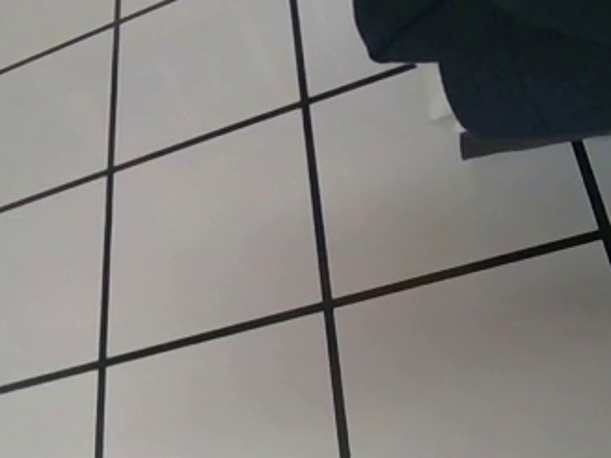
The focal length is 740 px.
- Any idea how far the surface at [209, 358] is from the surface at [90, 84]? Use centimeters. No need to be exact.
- 18 cm
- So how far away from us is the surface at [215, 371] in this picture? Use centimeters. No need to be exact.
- 28 cm
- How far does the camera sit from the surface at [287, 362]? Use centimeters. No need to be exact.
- 27 cm
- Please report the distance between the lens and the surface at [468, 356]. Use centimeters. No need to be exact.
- 24 cm
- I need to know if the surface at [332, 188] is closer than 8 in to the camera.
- No
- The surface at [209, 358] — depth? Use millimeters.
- 281 mm
